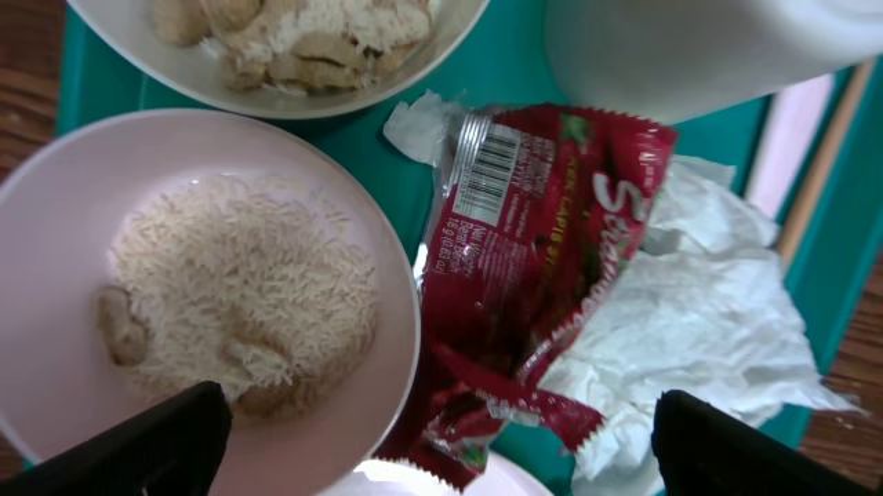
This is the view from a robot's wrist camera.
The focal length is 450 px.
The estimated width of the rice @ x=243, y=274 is 0.085m.
